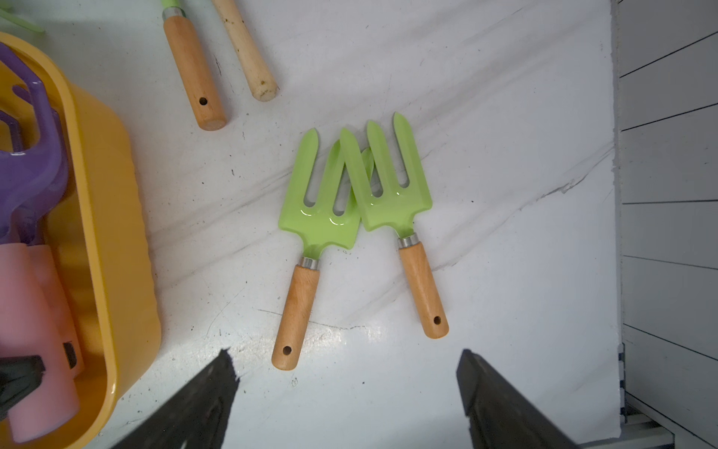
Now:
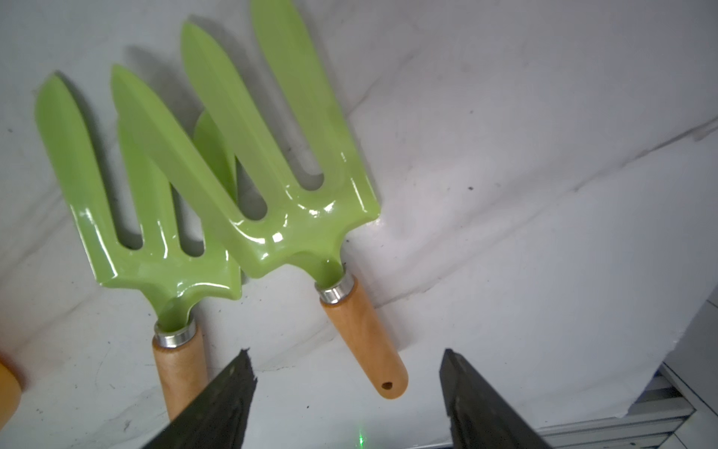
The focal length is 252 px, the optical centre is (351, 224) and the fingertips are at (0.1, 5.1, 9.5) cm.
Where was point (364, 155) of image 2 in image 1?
[425, 178]
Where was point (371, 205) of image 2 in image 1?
[427, 203]
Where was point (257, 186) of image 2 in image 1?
[380, 181]
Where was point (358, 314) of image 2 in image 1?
[419, 259]
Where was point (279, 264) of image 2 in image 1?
[381, 224]
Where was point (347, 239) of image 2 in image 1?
[414, 221]
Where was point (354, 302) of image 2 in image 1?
[417, 249]
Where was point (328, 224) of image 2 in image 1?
[408, 206]
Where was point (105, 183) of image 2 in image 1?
[312, 170]
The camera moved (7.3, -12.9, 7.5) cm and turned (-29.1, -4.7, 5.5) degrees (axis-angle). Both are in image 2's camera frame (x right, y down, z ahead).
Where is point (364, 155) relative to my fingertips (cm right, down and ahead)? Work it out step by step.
Match in image 1: (425, 178)
Lens distortion: small
Corrected for the turn = (425, 178) rotated by (29.1, 4.7, -5.5) degrees = (460, 0)
Disparity in y = 0 − 155 = -155 px
Pixels from centre = 0 − 224 = -224 px
Depth = (focal length × move down − pixels from centre × move ahead) / disparity = (252 × (-12.9) − (-224) × 7.5) / (-155) = (-3250.8 − (-1680)) / (-155) = -1570.8 / (-155) = 10.1 cm
Right of the camera ≈ 0.5 cm
Down from the camera ≈ -2.6 cm
From the fingertips = (right, down, depth) − fingertips = (0.5, -2.6, 10.1) − (0.1, 5.1, 9.5) = (0.4, -7.7, 0.6) cm
Between the fingers? no
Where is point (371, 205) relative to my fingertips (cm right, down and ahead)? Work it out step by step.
Match in image 1: (427, 203)
Lens distortion: small
Corrected for the turn = (427, 203) rotated by (29.1, 4.7, -5.5) degrees = (460, 40)
Disparity in y = 40 − 205 = -165 px
Pixels from centre = 40 − 224 = -184 px
Depth = (focal length × move down − pixels from centre × move ahead) / disparity = (252 × (-12.9) − (-184) × 7.5) / (-165) = (-3250.8 − (-1380)) / (-165) = -1870.8 / (-165) = 11.3 cm
Right of the camera = (x − centre x) × depth / focal length = (371 − 351) × 11.3 / 252 = 0.9 cm
Down from the camera = (y − centre y) × depth / focal length = (205 − 224) × 11.3 / 252 = -0.9 cm
From the fingertips = (right, down, depth) − fingertips = (0.9, -0.9, 11.3) − (0.1, 5.1, 9.5) = (0.8, -6.0, 1.8) cm
Between the fingers? no
